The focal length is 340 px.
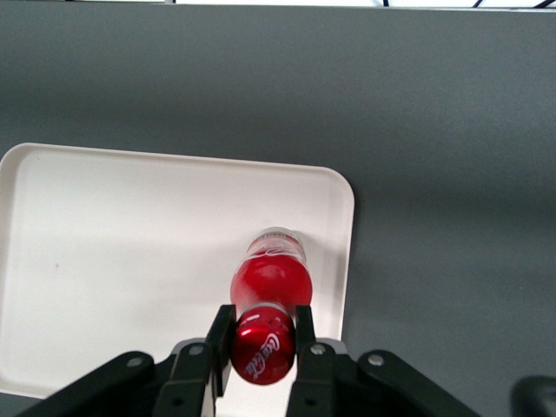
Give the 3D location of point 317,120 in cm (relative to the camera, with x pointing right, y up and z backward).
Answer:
(3.5, 8.9, -33.6)

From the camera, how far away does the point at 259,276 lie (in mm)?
180

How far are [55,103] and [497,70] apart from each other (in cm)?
46.0

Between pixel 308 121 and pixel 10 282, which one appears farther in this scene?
pixel 10 282

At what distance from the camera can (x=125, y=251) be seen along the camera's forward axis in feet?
1.158

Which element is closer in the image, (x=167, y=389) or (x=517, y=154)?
(x=167, y=389)

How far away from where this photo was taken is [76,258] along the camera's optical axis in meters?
0.358

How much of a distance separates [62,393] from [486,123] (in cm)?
37.1

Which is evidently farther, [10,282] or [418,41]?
[10,282]

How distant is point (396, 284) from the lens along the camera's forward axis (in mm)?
327

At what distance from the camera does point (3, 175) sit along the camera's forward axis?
362 millimetres

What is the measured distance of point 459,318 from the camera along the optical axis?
321 millimetres

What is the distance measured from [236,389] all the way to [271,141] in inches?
10.06

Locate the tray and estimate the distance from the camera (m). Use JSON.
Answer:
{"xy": [131, 261], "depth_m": 0.352}

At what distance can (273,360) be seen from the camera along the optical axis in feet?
0.430

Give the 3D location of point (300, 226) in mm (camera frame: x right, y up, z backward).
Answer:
(18, -18, -335)

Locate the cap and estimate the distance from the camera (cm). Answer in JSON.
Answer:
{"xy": [262, 345], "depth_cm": 13.0}

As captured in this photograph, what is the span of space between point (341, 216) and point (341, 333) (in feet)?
0.379

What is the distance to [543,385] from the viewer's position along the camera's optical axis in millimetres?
313
